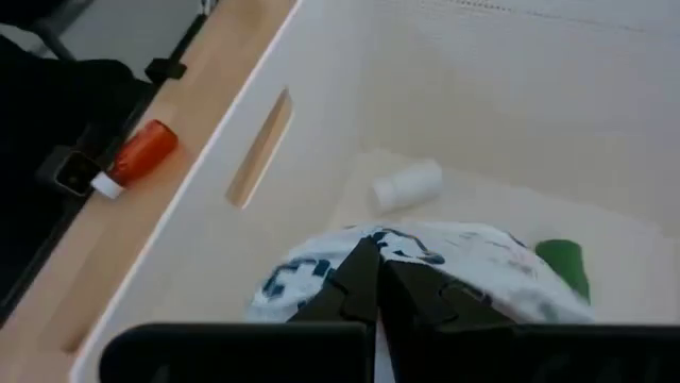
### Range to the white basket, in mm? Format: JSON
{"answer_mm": 254}

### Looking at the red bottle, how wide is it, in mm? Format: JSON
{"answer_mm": 43}

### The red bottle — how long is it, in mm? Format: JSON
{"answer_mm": 104}

